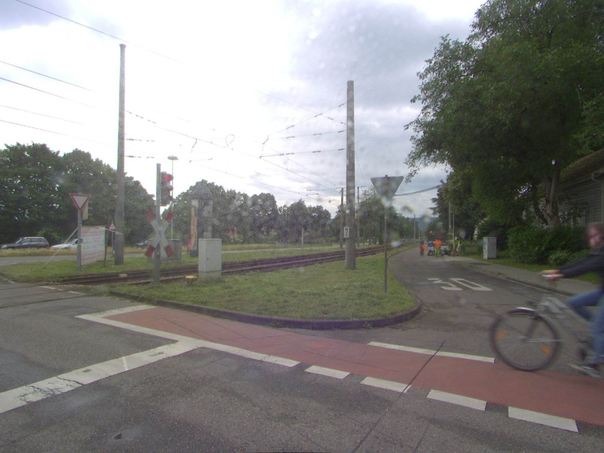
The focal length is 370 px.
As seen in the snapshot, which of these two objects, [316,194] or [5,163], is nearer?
[316,194]

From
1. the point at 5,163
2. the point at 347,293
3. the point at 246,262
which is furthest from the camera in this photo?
the point at 5,163

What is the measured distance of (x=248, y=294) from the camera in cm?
891

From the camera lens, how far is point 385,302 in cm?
857

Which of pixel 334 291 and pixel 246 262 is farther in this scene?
pixel 246 262

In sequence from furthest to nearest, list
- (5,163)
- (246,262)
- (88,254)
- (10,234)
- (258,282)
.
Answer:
(10,234)
(5,163)
(246,262)
(88,254)
(258,282)

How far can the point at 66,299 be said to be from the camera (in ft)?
29.1

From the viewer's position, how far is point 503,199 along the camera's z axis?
22123 mm

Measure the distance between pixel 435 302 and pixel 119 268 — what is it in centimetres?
1458

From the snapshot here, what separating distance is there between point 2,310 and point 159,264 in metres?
12.4

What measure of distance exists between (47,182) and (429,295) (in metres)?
52.3

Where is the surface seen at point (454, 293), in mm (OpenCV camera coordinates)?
(4651, 1961, 11467)

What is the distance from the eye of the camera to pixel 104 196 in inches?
2167

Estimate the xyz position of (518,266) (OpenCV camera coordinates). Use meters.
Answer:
(11.42, 2.03, 19.91)

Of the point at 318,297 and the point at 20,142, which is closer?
the point at 318,297

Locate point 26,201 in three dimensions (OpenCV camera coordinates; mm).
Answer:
(-34274, -3016, 45094)

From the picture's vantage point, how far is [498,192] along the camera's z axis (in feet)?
75.5

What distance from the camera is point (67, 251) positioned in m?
30.4

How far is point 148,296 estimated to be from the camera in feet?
28.8

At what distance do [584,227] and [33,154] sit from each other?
59694mm

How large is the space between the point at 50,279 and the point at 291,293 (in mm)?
10149

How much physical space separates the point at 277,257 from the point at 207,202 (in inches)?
316

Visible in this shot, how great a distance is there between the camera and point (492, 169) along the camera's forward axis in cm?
2630
